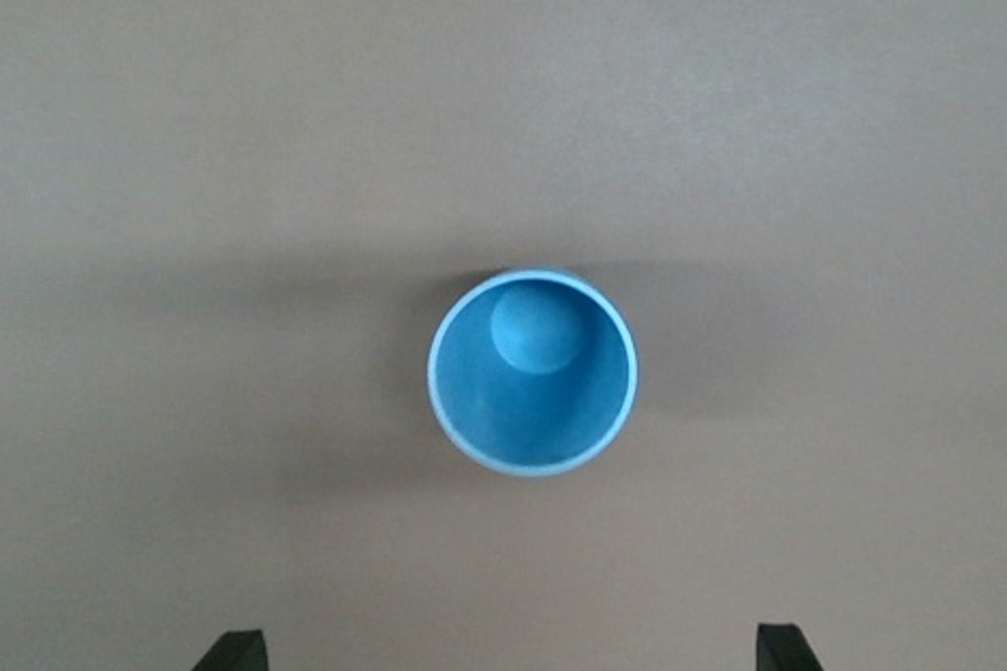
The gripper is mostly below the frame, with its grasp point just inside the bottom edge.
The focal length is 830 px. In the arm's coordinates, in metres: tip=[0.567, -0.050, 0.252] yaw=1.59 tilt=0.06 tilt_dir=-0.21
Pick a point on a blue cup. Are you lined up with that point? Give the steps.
Blue cup: at (531, 353)
Where the gripper would land: (547, 377)
Gap right in the image ≈ -0.008 m
Gap up in the image ≈ 0.011 m
Image right, in the arm's axes = (cos(yaw), sin(yaw)) = (cos(1.59), sin(1.59)) = (-0.019, 1.000)
Image up, in the arm's axes = (-sin(yaw), cos(yaw)) = (-1.000, -0.019)
Move = gap right · image right + gap up · image up = -0.008 · (-0.019, 1.000) + 0.011 · (-1.000, -0.019) = (-0.011, -0.008) m
Target = tip + move = (0.567, -0.050) + (-0.011, -0.008) = (0.556, -0.058) m
Distance to move = √((-0.011)² + (-0.008)²) = 0.014 m
Lined up (within 0.02 m)? 0.014 < 0.02, so yes
